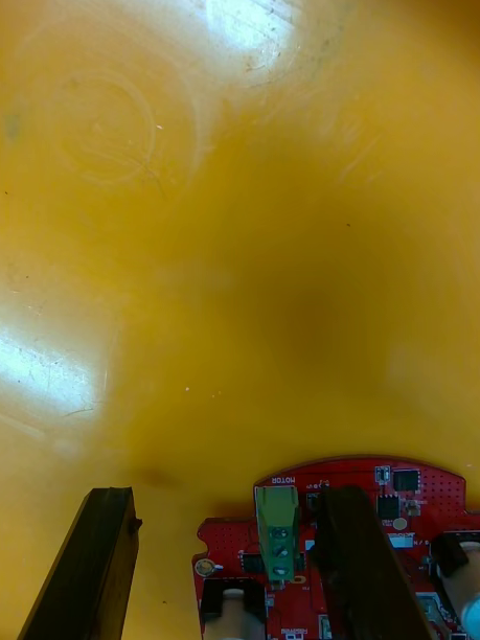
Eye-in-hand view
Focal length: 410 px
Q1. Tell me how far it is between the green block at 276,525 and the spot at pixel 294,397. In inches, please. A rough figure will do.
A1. Straight line: 1 inch.

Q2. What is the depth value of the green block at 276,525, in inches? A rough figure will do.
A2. Roughly 4 inches.

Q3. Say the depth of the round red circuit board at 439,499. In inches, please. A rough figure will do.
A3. Roughly 4 inches from the viewpoint.

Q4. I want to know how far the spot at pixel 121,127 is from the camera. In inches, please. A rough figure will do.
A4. That's 3 inches.

